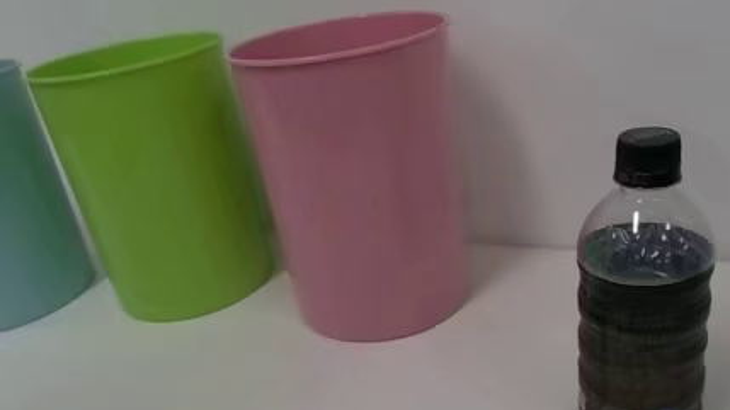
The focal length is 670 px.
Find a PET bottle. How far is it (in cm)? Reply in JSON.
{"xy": [644, 320], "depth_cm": 33.3}
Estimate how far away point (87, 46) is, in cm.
70.5
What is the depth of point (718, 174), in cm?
52.9
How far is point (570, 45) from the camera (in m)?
0.528
